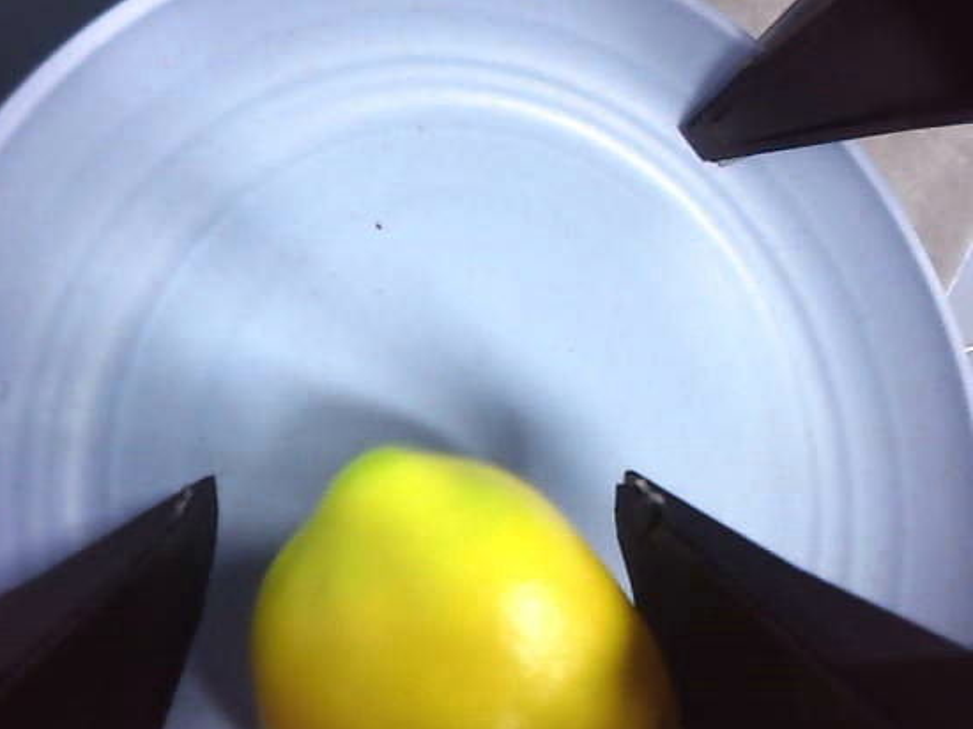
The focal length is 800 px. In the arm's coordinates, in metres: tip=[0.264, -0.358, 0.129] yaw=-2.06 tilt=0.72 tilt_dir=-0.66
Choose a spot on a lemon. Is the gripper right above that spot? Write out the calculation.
Lemon: pixel (459, 620)
Spot straight below the gripper: (419, 501)
Gap right in the image ≈ 0.000 m
Gap up in the image ≈ -0.019 m
Image right, in the arm's axes = (cos(yaw), sin(yaw)) = (cos(-2.06), sin(-2.06)) = (-0.470, -0.883)
Image up, in the arm's axes = (-sin(yaw), cos(yaw)) = (0.883, -0.470)
Move = gap right · image right + gap up · image up = 0.000 · (-0.470, -0.883) + (-0.019) · (0.883, -0.470) = (-0.017, 0.009) m
Goal = tip + move = (0.264, -0.358) + (-0.017, 0.009) = (0.247, -0.349) m
Length of the move = √((-0.017)² + 0.009²) = 0.019 m
Lined up (within 0.02 m)? 0.019 < 0.02, so yes
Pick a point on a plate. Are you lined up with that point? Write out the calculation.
Plate: pixel (425, 181)
Spot straight below the gripper: (419, 501)
Gap right in the image ≈ 0.003 m
Gap up in the image ≈ 0.069 m
Image right, in the arm's axes = (cos(yaw), sin(yaw)) = (cos(-2.06), sin(-2.06)) = (-0.470, -0.883)
Image up, in the arm's axes = (-sin(yaw), cos(yaw)) = (0.883, -0.470)
Move = gap right · image right + gap up · image up = 0.003 · (-0.470, -0.883) + 0.069 · (0.883, -0.470) = (0.060, -0.035) m
Goal = tip + move = (0.264, -0.358) + (0.060, -0.035) = (0.324, -0.393) m
Length of the move = √(0.060² + (-0.035)²) = 0.069 m
Lined up (within 0.02 m)? 0.069 ≥ 0.02, so no
